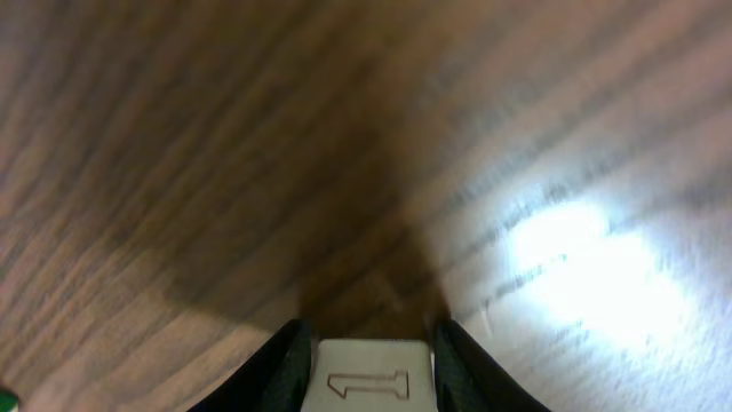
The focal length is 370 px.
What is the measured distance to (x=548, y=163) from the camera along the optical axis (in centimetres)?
7.6

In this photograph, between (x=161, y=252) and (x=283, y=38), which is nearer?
(x=283, y=38)

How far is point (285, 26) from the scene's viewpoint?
70 millimetres

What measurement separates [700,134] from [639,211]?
0.059 feet

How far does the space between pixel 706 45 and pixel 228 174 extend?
95mm

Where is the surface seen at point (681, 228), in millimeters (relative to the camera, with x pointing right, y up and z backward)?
(68, -5, -80)

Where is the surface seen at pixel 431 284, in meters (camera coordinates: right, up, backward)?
(0.015, -0.019, -0.090)

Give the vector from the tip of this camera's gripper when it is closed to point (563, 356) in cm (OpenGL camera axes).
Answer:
(5.1, -0.5, 0.0)

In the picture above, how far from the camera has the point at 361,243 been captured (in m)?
0.09

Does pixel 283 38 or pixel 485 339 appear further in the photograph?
pixel 485 339

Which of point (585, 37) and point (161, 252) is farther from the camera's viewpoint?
point (161, 252)

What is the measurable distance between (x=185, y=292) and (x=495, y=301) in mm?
78

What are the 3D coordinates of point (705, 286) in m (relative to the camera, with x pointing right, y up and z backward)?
(0.077, -0.018, -0.085)

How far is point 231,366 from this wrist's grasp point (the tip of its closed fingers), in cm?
4.1

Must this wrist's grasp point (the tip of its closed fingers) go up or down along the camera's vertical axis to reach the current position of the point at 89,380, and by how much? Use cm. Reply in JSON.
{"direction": "down", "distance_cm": 1.9}

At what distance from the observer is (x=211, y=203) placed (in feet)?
0.28

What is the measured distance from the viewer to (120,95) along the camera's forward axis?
0.08 m

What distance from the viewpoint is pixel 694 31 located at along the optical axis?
6.5 centimetres

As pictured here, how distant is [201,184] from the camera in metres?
0.08

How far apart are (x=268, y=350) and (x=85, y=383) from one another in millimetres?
80

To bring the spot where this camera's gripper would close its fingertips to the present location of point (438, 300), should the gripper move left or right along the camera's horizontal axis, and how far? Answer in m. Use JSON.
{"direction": "right", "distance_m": 0.018}

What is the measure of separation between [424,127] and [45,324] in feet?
0.39

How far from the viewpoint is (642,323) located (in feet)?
0.29

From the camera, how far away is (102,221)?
3.51 inches
